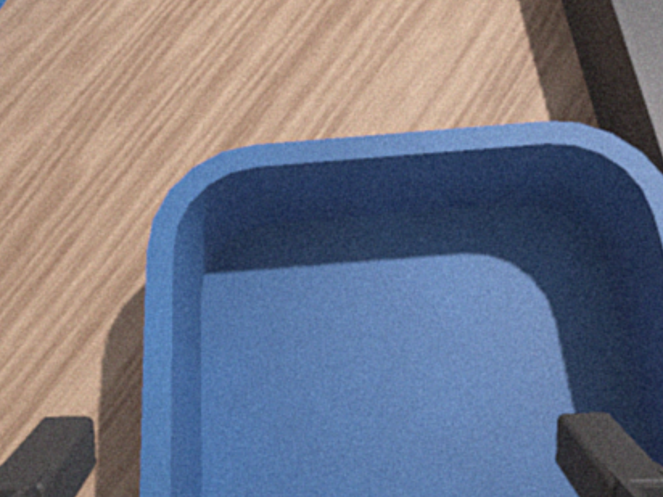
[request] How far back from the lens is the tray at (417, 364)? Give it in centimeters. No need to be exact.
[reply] About 18 cm
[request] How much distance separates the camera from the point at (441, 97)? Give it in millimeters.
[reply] About 206 mm
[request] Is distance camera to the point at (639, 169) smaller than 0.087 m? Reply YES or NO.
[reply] NO
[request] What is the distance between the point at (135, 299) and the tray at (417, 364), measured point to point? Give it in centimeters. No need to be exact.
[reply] About 7 cm
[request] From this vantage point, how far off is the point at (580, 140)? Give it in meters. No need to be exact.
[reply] About 0.16 m
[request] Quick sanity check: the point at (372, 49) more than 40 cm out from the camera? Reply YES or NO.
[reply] NO
